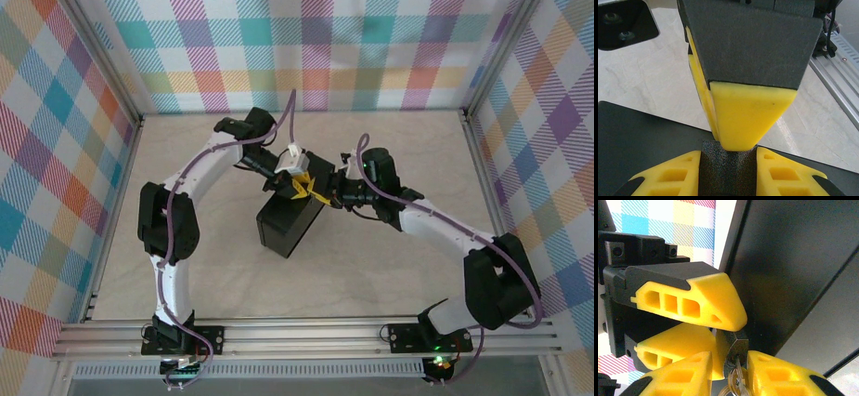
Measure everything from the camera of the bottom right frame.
The spot at column 632, row 378 and the padlock at column 735, row 348 are 29.6 inches apart.
The spot at column 708, row 255 lies at roughly 28.3 inches from the camera.
The depth of the padlock at column 735, row 348 is 3.4 inches.
From the lens, the spot at column 758, row 240 is about 3.4 inches away.
Seen from the camera, the spot at column 777, row 238 lies at a depth of 2.9 inches.
The range offset of the spot at column 737, row 369 beyond the spot at column 697, row 385 is 1.1 inches.
distance from the spot at column 741, row 347 to the spot at column 758, row 240 is roughly 2.3 inches
The spot at column 708, row 255 and the spot at column 737, row 369 are 26.7 inches apart.
